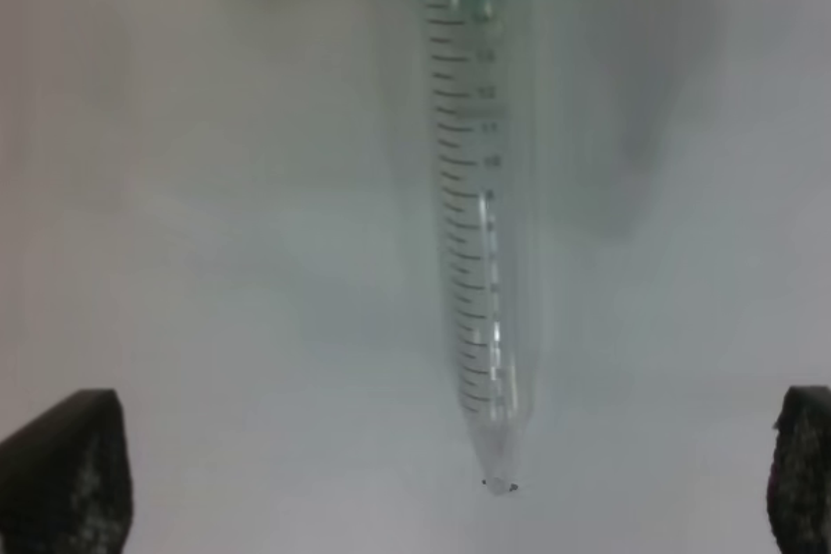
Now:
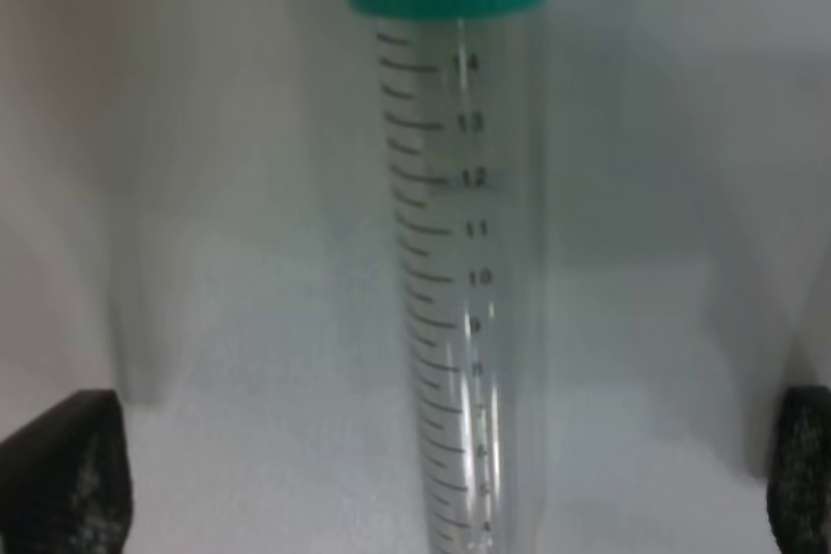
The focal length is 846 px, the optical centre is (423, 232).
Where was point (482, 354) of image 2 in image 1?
[494, 235]
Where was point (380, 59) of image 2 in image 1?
[428, 20]
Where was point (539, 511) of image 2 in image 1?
[534, 357]
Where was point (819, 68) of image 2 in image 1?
[714, 29]
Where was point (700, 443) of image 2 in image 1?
[648, 301]
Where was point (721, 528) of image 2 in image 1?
[665, 368]
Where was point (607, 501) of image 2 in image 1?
[583, 349]
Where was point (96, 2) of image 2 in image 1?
out of view
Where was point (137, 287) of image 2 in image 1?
[255, 188]
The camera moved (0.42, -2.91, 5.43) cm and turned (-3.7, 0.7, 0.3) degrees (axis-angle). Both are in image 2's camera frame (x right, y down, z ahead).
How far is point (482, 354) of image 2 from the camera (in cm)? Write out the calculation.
Match in image 1: (494, 235)
Lens distortion: small
Without the rotation = (494, 235) rotated by (3.7, -0.7, -0.3) degrees = (484, 180)
Disparity in y = 180 - 354 = -174 px
Pixels from centre = 180 - 232 = -52 px
Depth = (focal length * move down - pixels from centre * move ahead) / disparity = (846 * (-2.91) - (-52) * 5.43) / (-174) = (-2461.86 - (-282.36)) / (-174) = -2179.5 / (-174) = 12.5 cm
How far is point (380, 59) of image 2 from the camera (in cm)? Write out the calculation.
Match in image 1: (428, 20)
Lens distortion: small
Without the rotation = (428, 20) rotated by (3.7, -0.7, -0.3) degrees = (416, -39)
Disparity in y = -39 - 59 = -98 px
Pixels from centre = -39 - 232 = -271 px
Depth = (focal length * move down - pixels from centre * move ahead) / disparity = (846 * (-2.91) - (-271) * 5.43) / (-98) = (-2461.86 - (-1471.53)) / (-98) = -990.33 / (-98) = 10.1 cm
